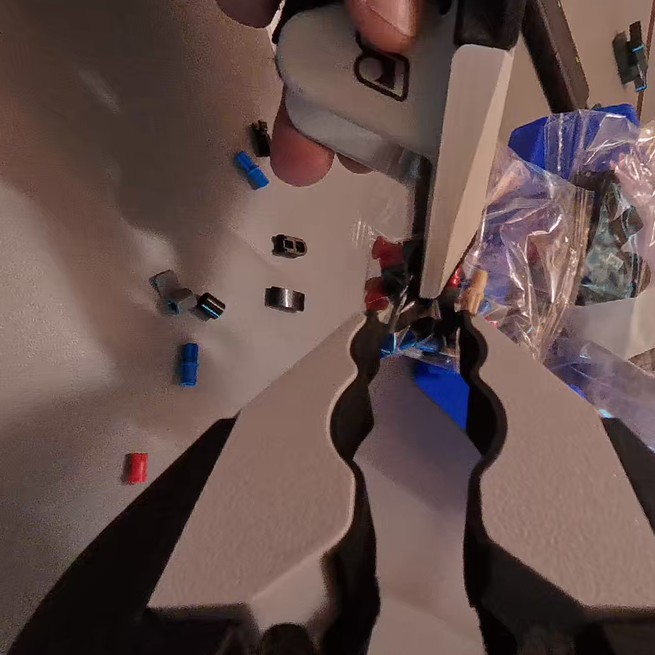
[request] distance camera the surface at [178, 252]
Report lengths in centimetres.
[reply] Close to 20.6 cm.
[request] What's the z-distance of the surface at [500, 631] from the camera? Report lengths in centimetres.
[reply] 30.4 cm or so.
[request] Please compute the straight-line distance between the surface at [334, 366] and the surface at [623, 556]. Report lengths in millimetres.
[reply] approx 65 mm
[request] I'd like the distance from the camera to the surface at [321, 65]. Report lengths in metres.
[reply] Around 0.140 m.
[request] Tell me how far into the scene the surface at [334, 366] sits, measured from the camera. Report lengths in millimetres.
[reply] Roughly 108 mm.
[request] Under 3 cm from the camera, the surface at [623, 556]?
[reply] No
